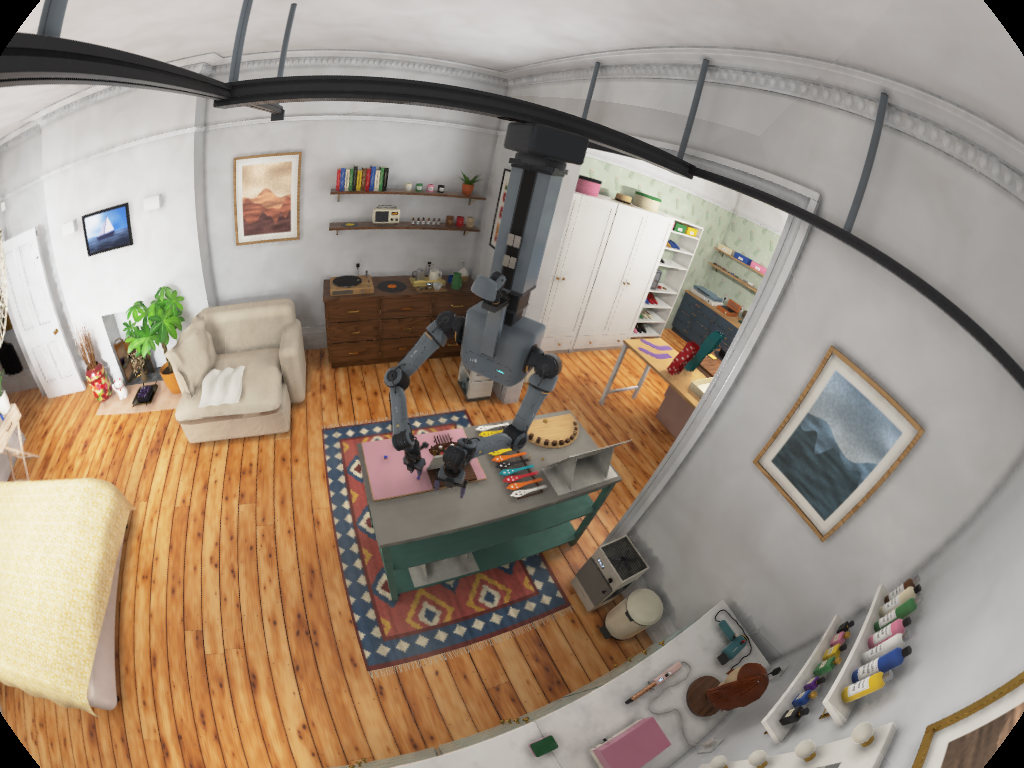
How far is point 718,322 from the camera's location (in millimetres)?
5275

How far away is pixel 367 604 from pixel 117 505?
1.989 metres

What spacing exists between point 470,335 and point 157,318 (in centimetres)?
298.0

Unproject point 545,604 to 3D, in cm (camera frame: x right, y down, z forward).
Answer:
(21.7, 142.6, 207.1)

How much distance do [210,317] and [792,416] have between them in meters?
4.121

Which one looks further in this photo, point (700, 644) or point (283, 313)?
point (283, 313)

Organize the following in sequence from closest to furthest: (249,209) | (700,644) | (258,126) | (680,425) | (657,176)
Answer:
(700,644) → (258,126) → (249,209) → (680,425) → (657,176)

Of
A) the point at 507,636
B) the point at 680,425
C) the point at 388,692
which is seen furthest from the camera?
the point at 680,425

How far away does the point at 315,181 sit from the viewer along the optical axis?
2.675m

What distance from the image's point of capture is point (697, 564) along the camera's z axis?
1.655 m

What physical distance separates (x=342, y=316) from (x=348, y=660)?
9.289ft

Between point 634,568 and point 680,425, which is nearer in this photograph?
point 634,568

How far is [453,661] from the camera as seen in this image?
1.664 meters

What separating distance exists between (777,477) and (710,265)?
5.692 metres

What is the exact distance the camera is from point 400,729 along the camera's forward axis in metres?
1.259

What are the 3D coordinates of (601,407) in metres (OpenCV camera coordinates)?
(0.976, 0.256, 3.913)

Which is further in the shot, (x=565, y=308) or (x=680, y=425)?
(x=565, y=308)

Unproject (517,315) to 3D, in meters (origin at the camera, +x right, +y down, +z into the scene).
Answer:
(0.023, -0.282, 1.494)

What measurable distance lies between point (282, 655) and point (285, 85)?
2573mm

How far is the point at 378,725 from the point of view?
124.5 cm

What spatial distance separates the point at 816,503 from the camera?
3.499ft

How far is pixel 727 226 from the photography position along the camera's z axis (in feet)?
17.302

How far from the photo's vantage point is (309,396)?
10.207 feet
